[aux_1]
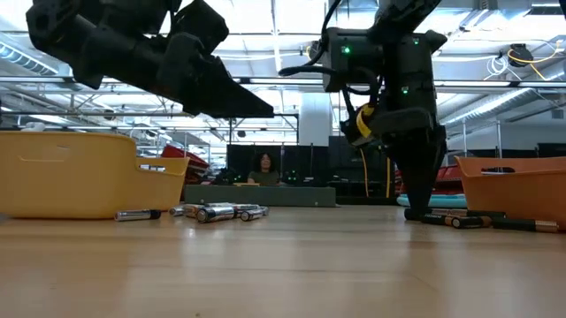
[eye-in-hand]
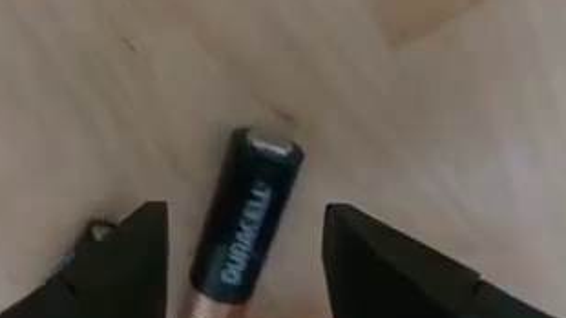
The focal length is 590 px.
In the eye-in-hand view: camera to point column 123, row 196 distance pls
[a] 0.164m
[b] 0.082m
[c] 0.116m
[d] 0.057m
[c]
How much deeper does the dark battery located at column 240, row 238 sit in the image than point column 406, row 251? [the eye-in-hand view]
0.025m
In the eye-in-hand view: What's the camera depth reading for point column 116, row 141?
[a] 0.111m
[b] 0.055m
[a]
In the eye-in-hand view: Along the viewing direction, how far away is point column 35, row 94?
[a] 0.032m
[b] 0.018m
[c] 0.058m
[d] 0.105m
[d]
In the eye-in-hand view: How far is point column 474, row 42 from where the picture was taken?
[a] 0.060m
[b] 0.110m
[b]
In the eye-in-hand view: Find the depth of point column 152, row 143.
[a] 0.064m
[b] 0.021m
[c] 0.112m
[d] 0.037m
[c]
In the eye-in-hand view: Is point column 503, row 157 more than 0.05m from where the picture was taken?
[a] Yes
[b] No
[a]
